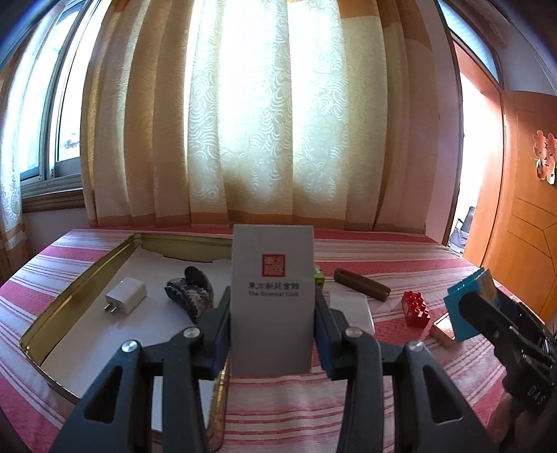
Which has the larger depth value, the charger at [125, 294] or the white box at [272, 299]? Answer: the charger
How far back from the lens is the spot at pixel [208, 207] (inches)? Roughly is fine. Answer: 19 in
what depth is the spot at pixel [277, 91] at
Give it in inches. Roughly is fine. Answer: 15 in
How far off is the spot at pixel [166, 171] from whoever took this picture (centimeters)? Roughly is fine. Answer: 43 cm
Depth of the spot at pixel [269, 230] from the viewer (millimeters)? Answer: 102 mm
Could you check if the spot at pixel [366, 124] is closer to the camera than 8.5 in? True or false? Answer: false
